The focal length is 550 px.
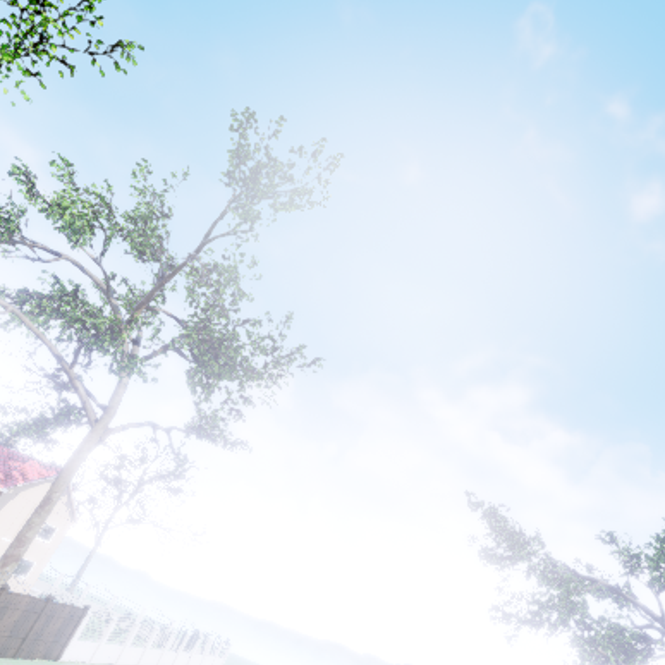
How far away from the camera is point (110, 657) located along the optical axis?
30.6 m

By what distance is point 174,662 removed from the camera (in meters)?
39.1

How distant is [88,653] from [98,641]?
0.82 meters

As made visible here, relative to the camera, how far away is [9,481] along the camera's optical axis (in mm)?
42782

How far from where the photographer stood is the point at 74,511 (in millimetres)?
49778

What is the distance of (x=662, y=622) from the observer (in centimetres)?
1667

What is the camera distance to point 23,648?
77.0ft

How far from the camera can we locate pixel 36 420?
4359 centimetres

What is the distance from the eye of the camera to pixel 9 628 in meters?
22.5

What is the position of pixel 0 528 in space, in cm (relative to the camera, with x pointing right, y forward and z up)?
(-2416, 4274, -1487)

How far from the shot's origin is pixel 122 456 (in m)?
48.3

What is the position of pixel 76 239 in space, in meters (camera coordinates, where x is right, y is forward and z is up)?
(-17.12, 41.00, 6.00)

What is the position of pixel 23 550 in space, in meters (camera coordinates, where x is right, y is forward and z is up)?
(-18.47, 34.75, -13.53)

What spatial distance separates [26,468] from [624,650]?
44.7 metres

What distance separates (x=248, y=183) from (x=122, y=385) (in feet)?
53.5
